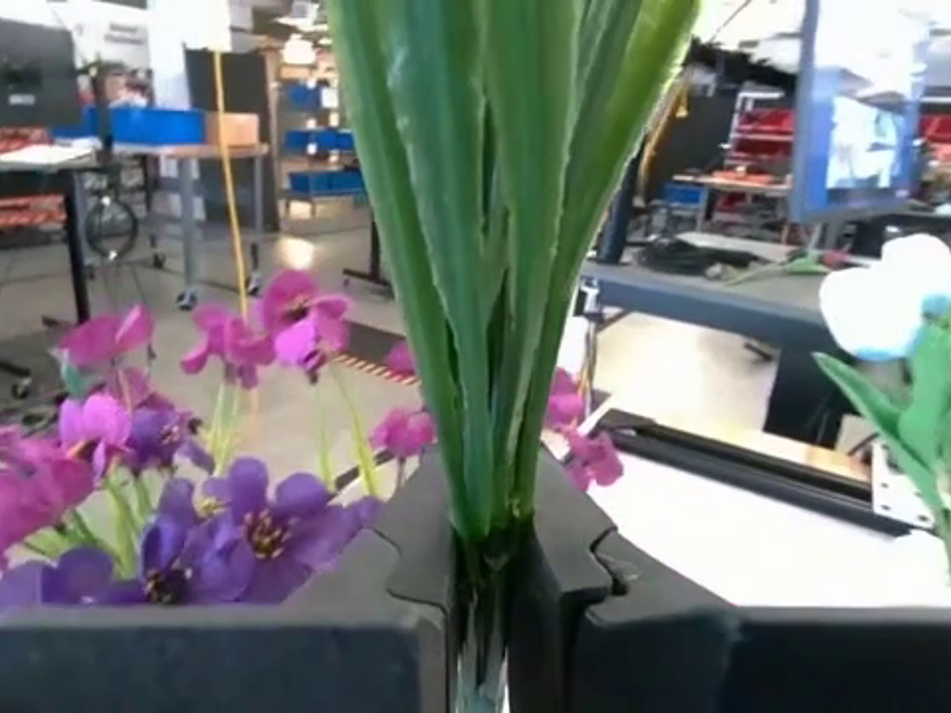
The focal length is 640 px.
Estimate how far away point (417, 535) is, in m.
0.072
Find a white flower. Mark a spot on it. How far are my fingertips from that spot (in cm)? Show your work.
Where the fingertips would meet: pixel (471, 474), depth ≈ 11.0 cm
White flower: pixel (878, 298), depth ≈ 30.4 cm
Forward = object depth - fingertip depth = 30.4 - 11.0 = 19.4 cm
Right of the fingertips ≈ 21.3 cm
Down from the fingertips ≈ -5.0 cm
Distance = √(forward² + right² + down²) = √(19.4² + 21.3² + (-5.0)²) = 29.2 cm
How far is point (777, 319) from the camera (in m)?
0.931
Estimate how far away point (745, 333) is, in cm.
96.6
